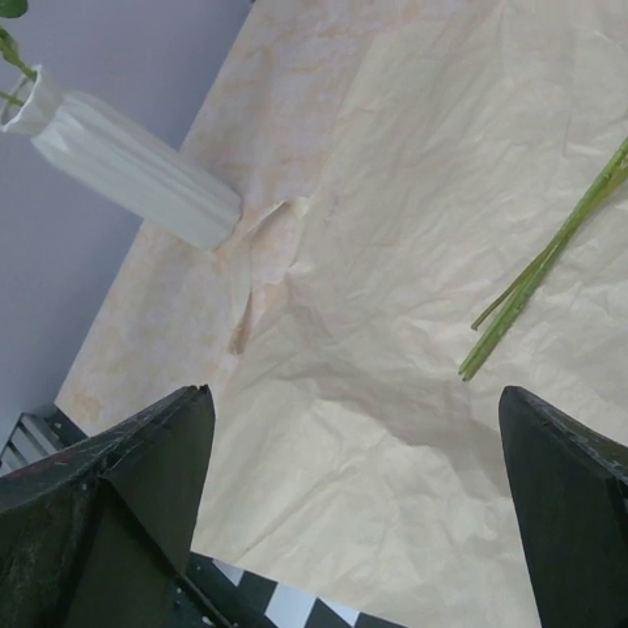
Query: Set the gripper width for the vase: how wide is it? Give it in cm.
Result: 7.7 centimetres
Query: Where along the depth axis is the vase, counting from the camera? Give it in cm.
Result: 52.7 centimetres
